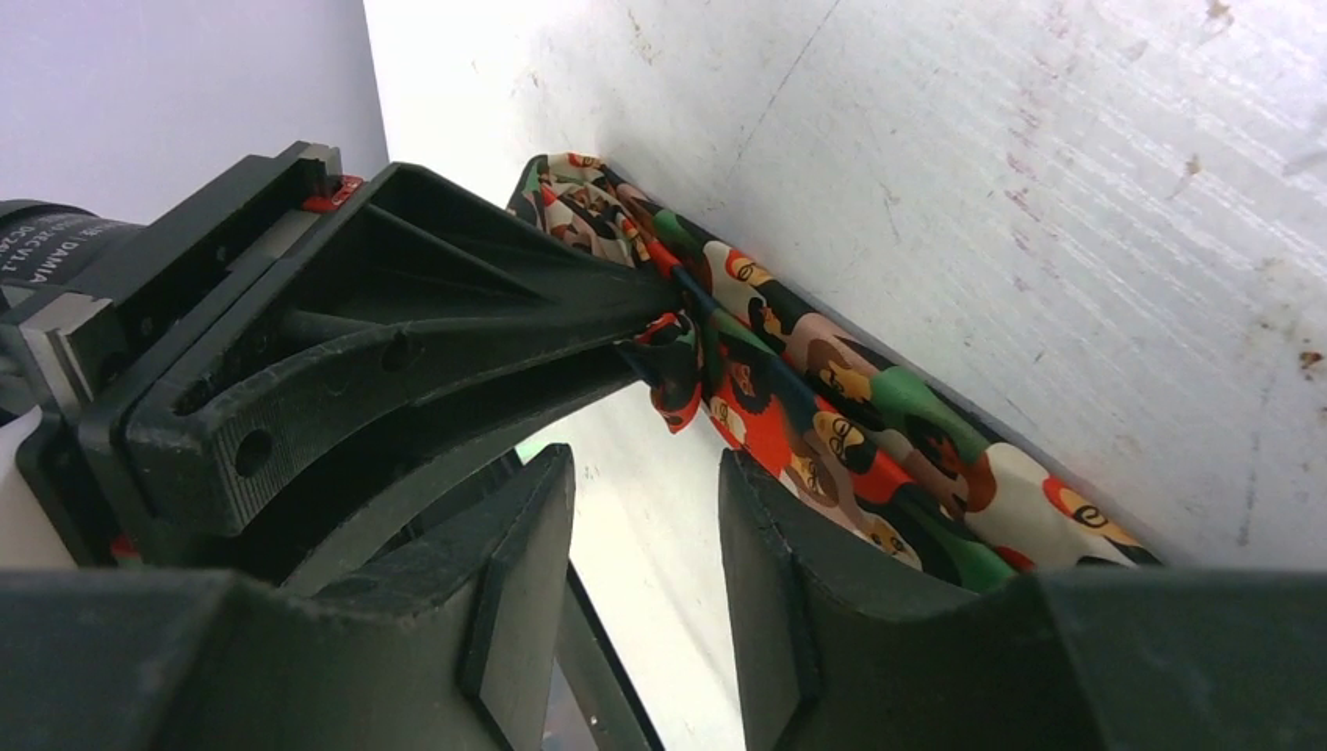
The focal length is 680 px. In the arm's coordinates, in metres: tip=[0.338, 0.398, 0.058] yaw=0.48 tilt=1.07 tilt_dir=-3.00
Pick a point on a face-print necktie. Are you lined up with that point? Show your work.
Face-print necktie: pixel (844, 410)
Spot straight below the gripper: (762, 413)
Error right in the picture ≈ 0.021 m
Error up in the picture ≈ 0.013 m
Picture right, in the arm's axes = (cos(yaw), sin(yaw)) = (cos(0.48), sin(0.48)) = (0.887, 0.462)
Picture up, in the arm's axes = (-sin(yaw), cos(yaw)) = (-0.462, 0.887)
Move = error right · picture right + error up · picture up = 0.021 · (0.887, 0.462) + 0.013 · (-0.462, 0.887) = (0.013, 0.021) m
Target = tip + move = (0.338, 0.398) + (0.013, 0.021) = (0.351, 0.419) m
Distance to move = √(0.013² + 0.021²) = 0.025 m
Lined up (within 0.02 m)? 0.025 ≥ 0.02, so no
